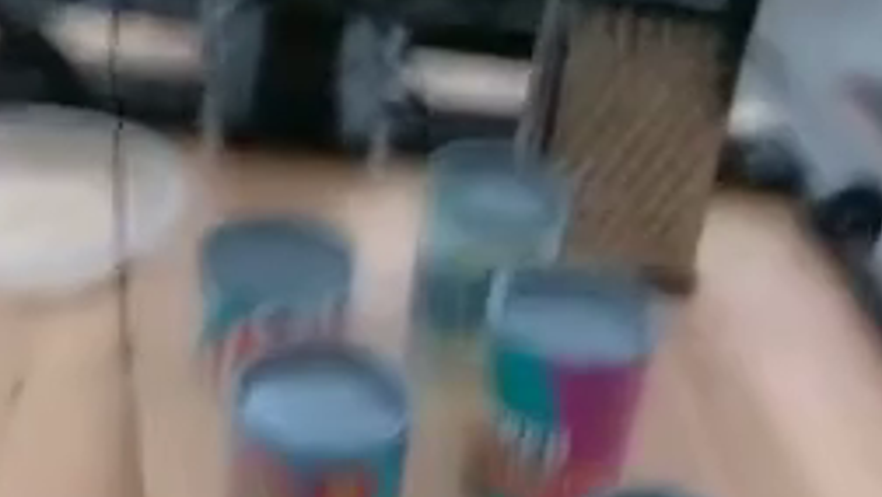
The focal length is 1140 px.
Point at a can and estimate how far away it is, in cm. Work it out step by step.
Location: (320, 411)
Edge pixels: (232, 448), (404, 448)
Size in the image = 404 − 232 = 172 px
True size ≈ 5.9 cm
Depth = focal length × true size / size in the image = 1140 × 5.9 / 172 = 39.1 cm
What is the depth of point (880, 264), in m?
0.767
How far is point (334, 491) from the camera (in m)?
0.400
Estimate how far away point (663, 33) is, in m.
0.622
